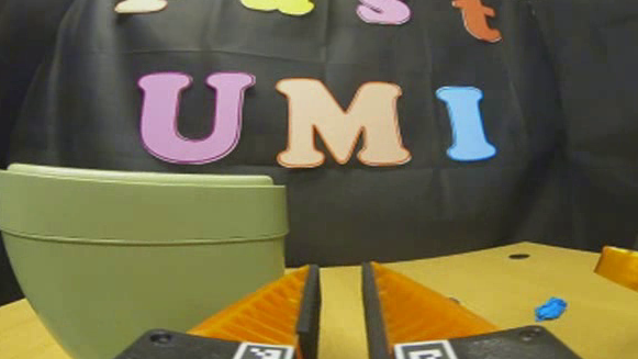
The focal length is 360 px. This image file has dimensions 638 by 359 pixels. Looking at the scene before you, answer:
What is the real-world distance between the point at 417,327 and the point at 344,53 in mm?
903

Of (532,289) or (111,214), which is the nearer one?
(111,214)

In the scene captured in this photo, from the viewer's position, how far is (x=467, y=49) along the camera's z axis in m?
0.925

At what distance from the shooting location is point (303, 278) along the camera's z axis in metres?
0.137

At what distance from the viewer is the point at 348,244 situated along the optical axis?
856 millimetres

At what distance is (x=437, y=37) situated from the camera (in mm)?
918

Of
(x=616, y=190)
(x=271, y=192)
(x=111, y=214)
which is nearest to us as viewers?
(x=111, y=214)

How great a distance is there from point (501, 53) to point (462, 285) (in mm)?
831

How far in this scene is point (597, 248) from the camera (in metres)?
0.712

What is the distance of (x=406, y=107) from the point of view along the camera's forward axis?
888mm

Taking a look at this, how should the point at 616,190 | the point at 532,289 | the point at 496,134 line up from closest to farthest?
the point at 532,289
the point at 616,190
the point at 496,134

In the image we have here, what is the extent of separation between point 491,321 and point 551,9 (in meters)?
1.128

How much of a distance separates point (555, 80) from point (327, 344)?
1.115m

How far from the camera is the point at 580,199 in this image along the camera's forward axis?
756 mm

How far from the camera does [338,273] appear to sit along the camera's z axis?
80.3 cm

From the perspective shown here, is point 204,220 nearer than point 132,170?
Yes

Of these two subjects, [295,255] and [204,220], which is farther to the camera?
[295,255]

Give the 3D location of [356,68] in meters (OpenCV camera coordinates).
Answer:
(0.100, -0.338, 0.880)

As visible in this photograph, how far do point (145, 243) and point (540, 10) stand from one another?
53.38 inches

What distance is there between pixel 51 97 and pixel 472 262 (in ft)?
4.114

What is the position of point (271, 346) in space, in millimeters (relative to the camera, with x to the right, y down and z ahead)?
(-13, 51, 81)

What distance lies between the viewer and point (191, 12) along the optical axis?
2.737ft

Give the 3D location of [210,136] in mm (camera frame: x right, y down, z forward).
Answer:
(-269, -113, 814)
